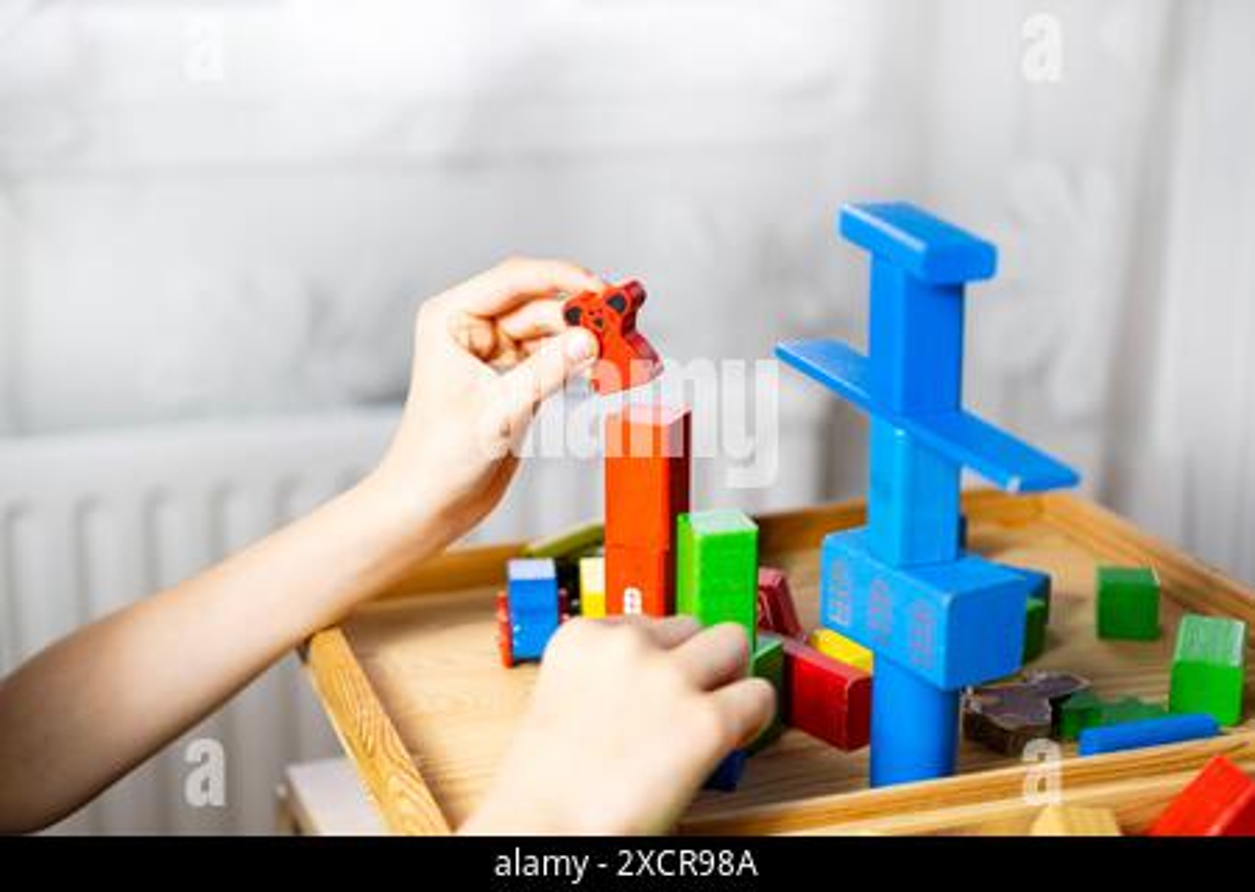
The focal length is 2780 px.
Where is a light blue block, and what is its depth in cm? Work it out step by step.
Location: (927, 611)
Endpoints: (821, 581), (1022, 642)
Size in pixels = √((1022 − 821)² + (642 − 581)²) = 210 px
Actual size ≈ 7.7 cm
Depth = focal length × actual size ÷ size in pixels = 2780 × 7.7 ÷ 210 = 101.9 cm
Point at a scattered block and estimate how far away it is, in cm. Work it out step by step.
Location: (1144, 734)
Endpoints: (1077, 742), (1217, 726)
Size in pixels = √((1217 − 1077)² + (742 − 726)²) = 141 px
Actual size ≈ 5.4 cm
Depth = focal length × actual size ÷ size in pixels = 2780 × 5.4 ÷ 141 = 106.5 cm
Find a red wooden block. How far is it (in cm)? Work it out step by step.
Location: (645, 475)
Endpoints: (640, 547), (653, 405)
Size in pixels = √((653 − 640)² + (547 − 405)²) = 143 px
Actual size ≈ 5.9 cm
Depth = focal length × actual size ÷ size in pixels = 2780 × 5.9 ÷ 143 = 114.7 cm
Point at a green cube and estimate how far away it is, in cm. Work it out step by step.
Location: (718, 567)
Endpoints: (706, 511), (751, 645)
Size in pixels = √((751 − 706)² + (645 − 511)²) = 141 px
Actual size ≈ 5.7 cm
Depth = focal length × actual size ÷ size in pixels = 2780 × 5.7 ÷ 141 = 112.4 cm
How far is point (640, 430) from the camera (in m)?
1.155
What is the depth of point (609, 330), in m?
1.153
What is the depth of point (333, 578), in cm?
122.3
